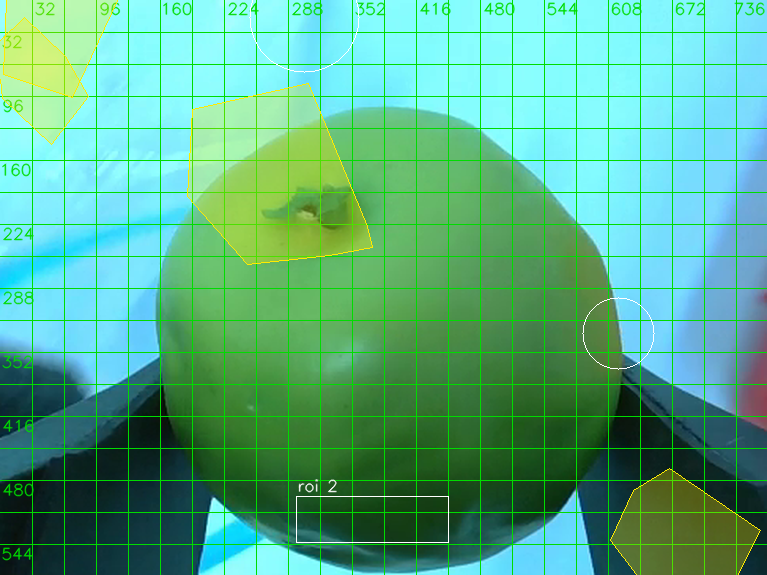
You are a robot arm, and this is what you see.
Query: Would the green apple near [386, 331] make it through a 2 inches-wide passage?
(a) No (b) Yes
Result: a
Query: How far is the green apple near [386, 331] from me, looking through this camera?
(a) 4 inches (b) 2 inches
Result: a
